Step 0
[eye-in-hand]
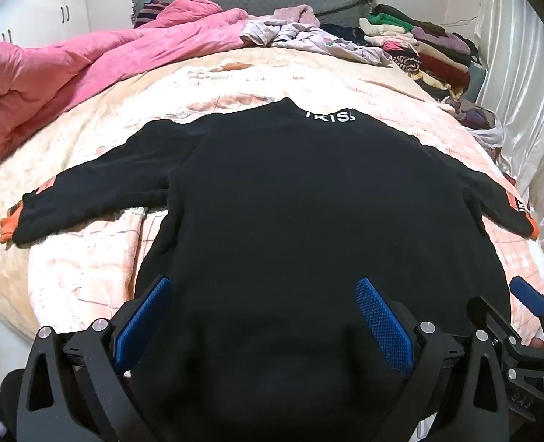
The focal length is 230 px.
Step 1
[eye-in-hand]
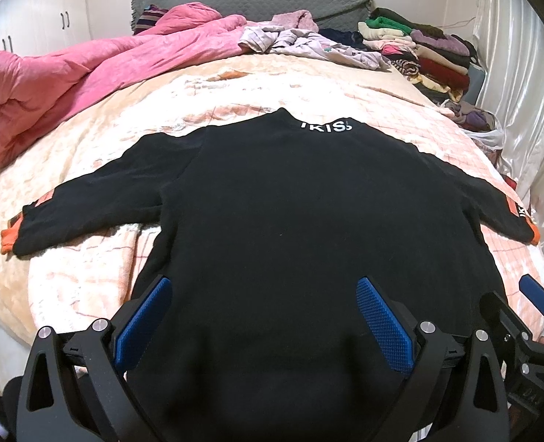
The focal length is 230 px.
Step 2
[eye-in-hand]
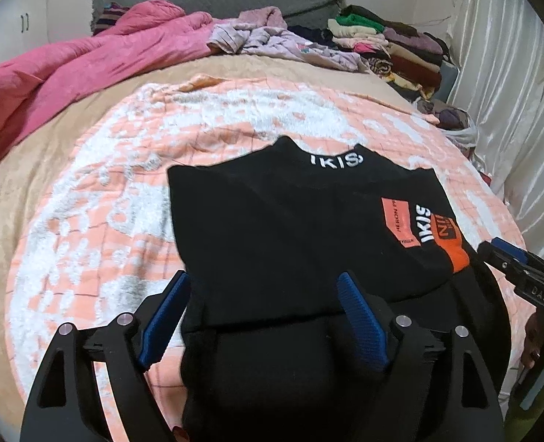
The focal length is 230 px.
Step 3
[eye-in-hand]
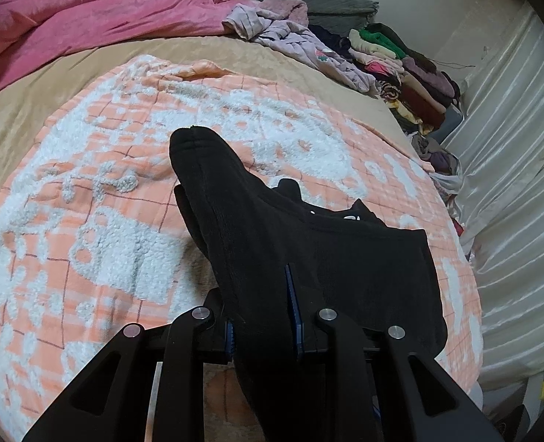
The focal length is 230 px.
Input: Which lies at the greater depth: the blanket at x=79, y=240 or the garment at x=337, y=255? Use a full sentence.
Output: Of the blanket at x=79, y=240 and the garment at x=337, y=255, the more distant from the viewpoint is the garment.
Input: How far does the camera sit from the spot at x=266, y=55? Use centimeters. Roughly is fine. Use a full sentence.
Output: Looking through the camera, the spot at x=266, y=55 is about 59 cm away.
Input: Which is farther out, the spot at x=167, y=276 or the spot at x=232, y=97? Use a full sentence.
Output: Depth comparison of the spot at x=167, y=276 and the spot at x=232, y=97: the farther is the spot at x=232, y=97.
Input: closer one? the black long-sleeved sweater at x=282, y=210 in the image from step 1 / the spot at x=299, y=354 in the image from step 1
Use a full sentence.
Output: Comparing the black long-sleeved sweater at x=282, y=210 in the image from step 1 with the spot at x=299, y=354 in the image from step 1, the nearer to the camera is the spot at x=299, y=354 in the image from step 1.
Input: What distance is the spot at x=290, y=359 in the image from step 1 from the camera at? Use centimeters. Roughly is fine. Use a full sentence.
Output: The range from the camera to the spot at x=290, y=359 in the image from step 1 is 14 cm.
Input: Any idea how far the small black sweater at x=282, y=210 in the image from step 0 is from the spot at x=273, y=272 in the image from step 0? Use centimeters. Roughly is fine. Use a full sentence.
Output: The straight-line distance between the small black sweater at x=282, y=210 in the image from step 0 and the spot at x=273, y=272 in the image from step 0 is 6 cm.
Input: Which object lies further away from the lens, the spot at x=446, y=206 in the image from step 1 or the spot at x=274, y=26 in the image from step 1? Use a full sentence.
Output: Of the spot at x=446, y=206 in the image from step 1 and the spot at x=274, y=26 in the image from step 1, the one sitting further away is the spot at x=274, y=26 in the image from step 1.
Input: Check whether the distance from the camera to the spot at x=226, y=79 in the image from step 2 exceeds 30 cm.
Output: yes
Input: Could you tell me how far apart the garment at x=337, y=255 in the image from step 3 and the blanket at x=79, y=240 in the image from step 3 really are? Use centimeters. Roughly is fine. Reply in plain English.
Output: Straight-line distance, the garment at x=337, y=255 in the image from step 3 to the blanket at x=79, y=240 in the image from step 3: 26 cm.
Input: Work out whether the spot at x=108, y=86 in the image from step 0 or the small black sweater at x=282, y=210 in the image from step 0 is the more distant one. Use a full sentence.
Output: Of the spot at x=108, y=86 in the image from step 0 and the small black sweater at x=282, y=210 in the image from step 0, the more distant from the viewpoint is the spot at x=108, y=86 in the image from step 0.
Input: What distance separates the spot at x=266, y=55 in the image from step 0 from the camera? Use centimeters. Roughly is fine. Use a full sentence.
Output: The camera sees the spot at x=266, y=55 in the image from step 0 at a depth of 67 cm.
